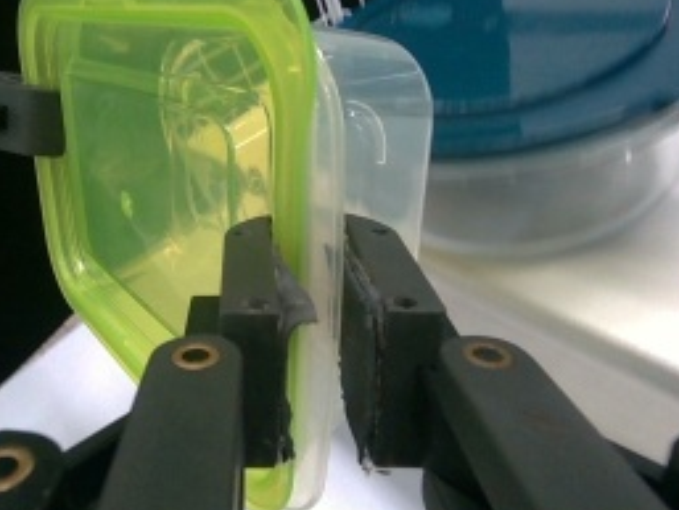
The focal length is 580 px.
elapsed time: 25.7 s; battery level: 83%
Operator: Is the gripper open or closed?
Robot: Partly open, around the container's edge.
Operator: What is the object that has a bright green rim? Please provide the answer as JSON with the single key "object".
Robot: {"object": "plastic food container"}
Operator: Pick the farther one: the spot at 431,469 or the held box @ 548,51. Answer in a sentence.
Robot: I'd go with the held box @ 548,51.
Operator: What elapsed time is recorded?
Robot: The recorded elapsed time is 25.7 s.
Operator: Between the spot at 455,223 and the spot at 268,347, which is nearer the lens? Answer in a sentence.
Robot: The spot at 268,347 is in front.
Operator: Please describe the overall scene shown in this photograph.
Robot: Two black gripper jaws are positioned around the edge of a clear plastic container with a bright green rim, which is tilted on its side. Behind it, a clear container with a blue lid rests on a pale surface. The upper left and left edge of the scene are dark.
